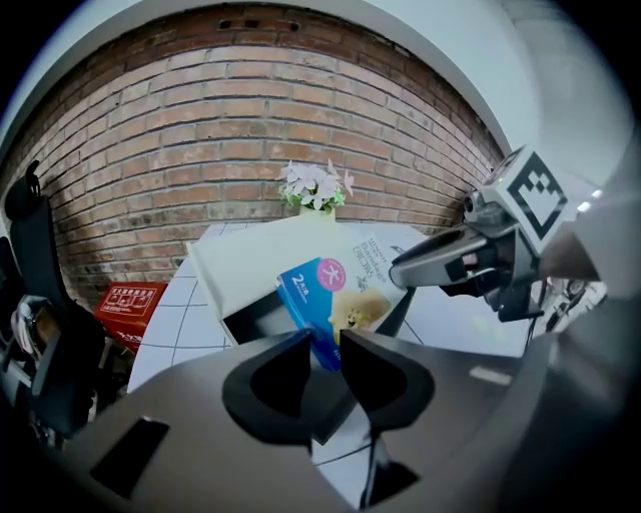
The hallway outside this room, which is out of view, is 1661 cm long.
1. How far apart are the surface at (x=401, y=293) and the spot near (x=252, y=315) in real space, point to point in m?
0.183m
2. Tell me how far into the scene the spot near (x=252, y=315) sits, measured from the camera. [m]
0.178m
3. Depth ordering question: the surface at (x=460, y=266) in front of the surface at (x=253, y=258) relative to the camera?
yes
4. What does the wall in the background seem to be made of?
The wall seems to be made of bricks.
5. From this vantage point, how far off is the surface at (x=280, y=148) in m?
0.364m
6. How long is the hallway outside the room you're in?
1661 cm
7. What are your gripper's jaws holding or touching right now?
They appear to be gripping the lower edge of a blue packet with a pink circle on it.
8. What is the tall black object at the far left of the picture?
It is a black office chair.
